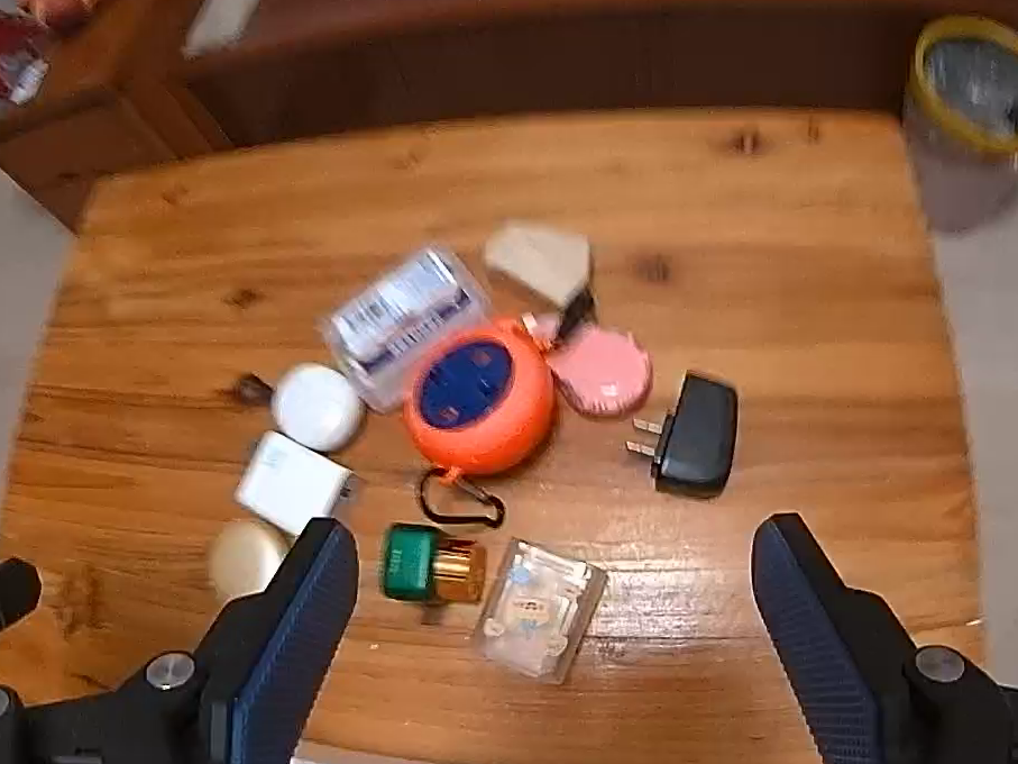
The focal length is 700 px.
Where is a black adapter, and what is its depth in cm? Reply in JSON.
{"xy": [693, 446], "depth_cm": 32.7}
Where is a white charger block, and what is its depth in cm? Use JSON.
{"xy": [287, 487], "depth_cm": 34.4}
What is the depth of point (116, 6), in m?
1.019
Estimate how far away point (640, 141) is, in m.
0.438
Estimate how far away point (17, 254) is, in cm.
145.9
